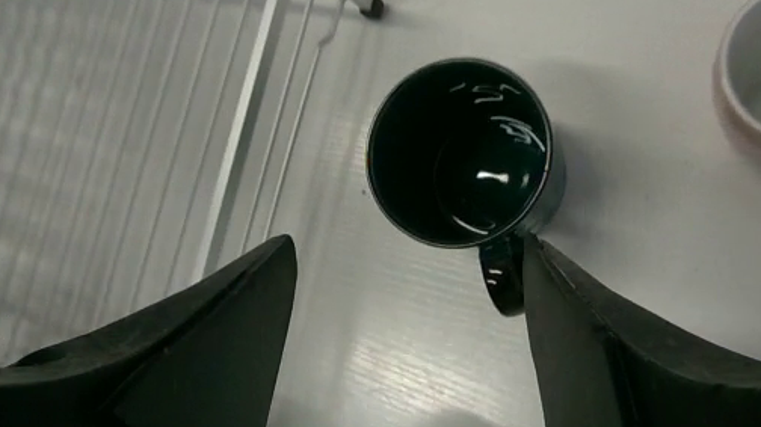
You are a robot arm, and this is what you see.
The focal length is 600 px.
Is the mug at pixel (467, 168) right of the gripper or left of it? Right.
How far past the fingertips, in the pointing direction, is the mug at pixel (467, 168) (millimetres)? 150mm.
The rack at pixel (115, 68) on the left side of the tool? True or false? True.
What's the approach-axis offset to the rack at pixel (115, 68) from the fingertips (millimetres)? 280mm.
